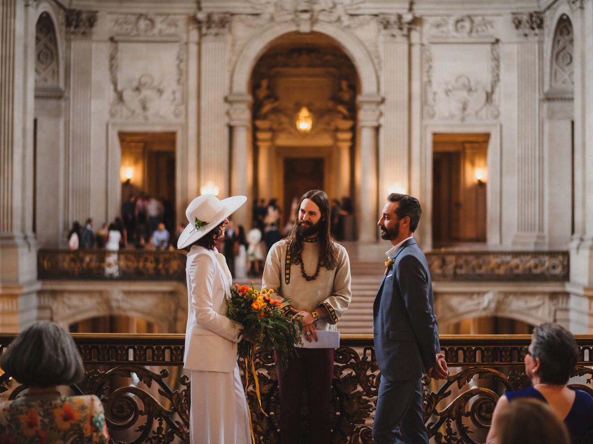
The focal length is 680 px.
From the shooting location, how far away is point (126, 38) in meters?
20.6

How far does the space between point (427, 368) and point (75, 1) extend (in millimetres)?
19247

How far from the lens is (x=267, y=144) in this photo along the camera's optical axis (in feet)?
82.4

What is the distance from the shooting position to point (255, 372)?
15.2 ft

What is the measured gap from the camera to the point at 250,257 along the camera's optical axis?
60.7ft

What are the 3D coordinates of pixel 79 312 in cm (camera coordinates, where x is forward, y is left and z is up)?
(1755, 558, -232)

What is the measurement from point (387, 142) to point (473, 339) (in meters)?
16.4

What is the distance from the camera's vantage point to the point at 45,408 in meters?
3.02

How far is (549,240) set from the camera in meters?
20.2

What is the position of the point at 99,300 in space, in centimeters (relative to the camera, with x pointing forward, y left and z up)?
(1763, 511, -204)

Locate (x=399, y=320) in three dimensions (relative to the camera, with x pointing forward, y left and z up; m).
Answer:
(4.10, -0.63, -0.60)

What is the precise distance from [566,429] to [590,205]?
14465mm

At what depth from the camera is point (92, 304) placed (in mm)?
17618

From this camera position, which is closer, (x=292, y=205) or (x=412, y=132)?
(x=412, y=132)

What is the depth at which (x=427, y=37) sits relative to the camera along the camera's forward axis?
20771mm

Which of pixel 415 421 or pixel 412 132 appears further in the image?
pixel 412 132

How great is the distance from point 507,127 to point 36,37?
14.3 metres

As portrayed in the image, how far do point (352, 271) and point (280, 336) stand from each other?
1430 centimetres

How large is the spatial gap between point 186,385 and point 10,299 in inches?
458

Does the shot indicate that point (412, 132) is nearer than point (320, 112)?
Yes

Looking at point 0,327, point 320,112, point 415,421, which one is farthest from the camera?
point 320,112

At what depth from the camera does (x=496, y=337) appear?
4907 millimetres

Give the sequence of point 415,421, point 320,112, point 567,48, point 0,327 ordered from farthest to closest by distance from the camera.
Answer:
1. point 320,112
2. point 567,48
3. point 0,327
4. point 415,421
